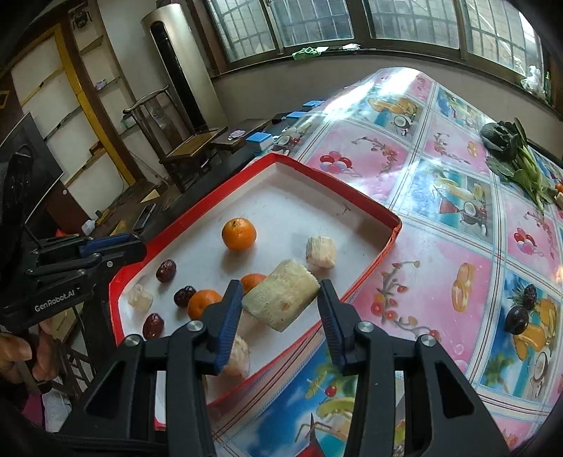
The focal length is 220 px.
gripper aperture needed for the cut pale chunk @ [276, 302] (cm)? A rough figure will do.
4 centimeters
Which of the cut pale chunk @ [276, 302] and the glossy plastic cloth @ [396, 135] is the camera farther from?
The glossy plastic cloth
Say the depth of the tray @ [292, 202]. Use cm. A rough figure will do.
26 centimeters
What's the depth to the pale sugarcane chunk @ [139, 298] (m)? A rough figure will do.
0.20 meters
